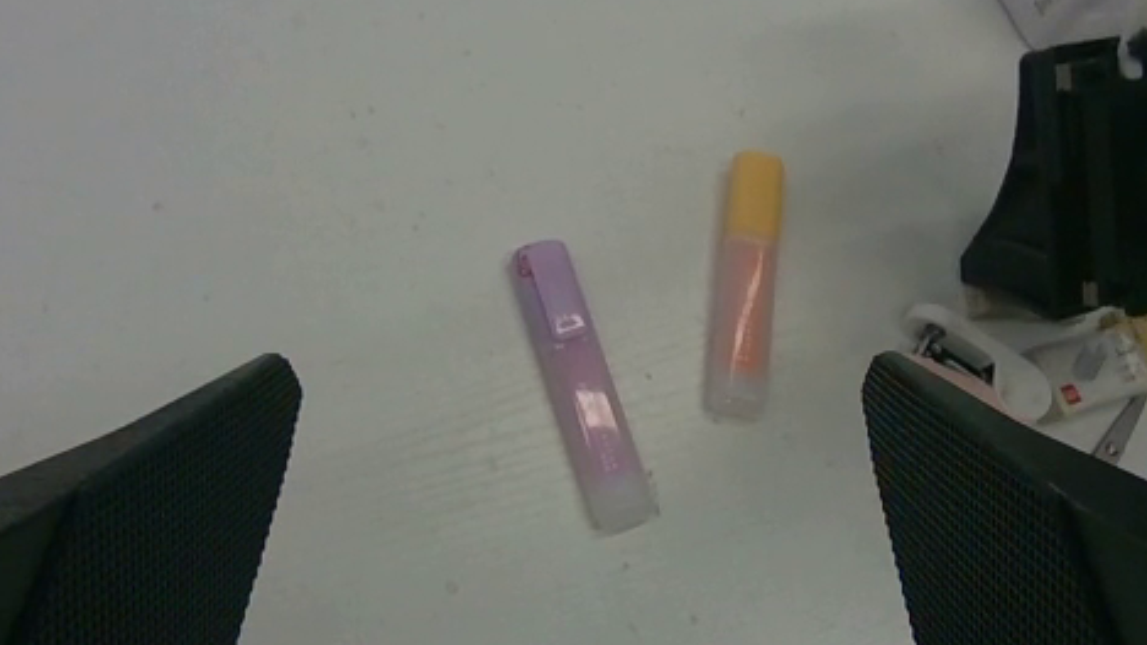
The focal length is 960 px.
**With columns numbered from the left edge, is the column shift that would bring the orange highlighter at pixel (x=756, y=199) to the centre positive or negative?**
Negative.

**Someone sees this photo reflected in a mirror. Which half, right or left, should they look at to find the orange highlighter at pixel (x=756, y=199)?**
Left.

